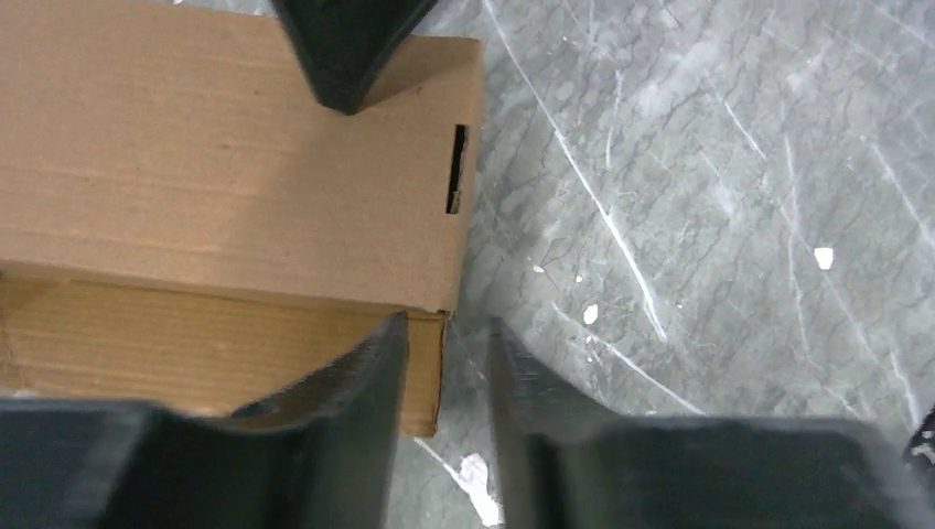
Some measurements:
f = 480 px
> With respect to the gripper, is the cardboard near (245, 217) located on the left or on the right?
left
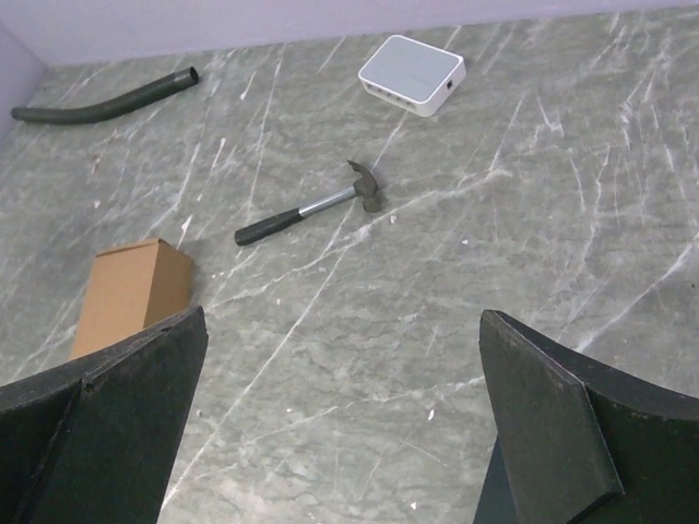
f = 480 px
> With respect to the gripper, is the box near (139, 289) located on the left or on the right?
left
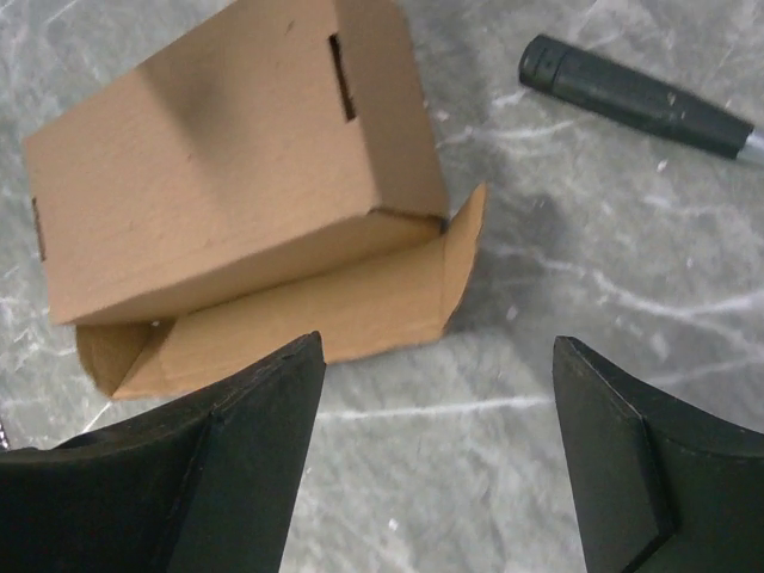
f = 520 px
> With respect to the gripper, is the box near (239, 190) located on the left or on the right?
left
